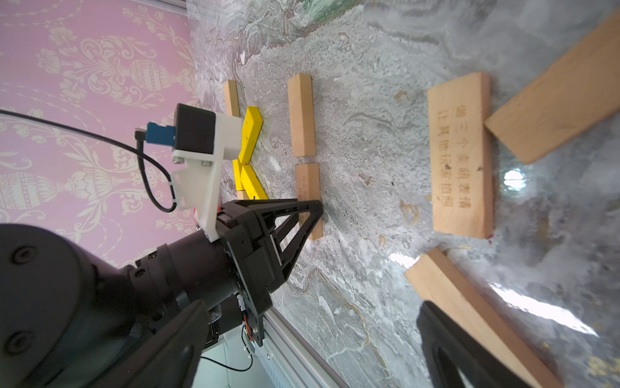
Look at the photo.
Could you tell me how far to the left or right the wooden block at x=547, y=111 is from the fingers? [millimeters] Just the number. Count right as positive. +92
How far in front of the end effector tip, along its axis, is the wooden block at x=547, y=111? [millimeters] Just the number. 27
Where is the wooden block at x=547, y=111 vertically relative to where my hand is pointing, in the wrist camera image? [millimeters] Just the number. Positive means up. +76
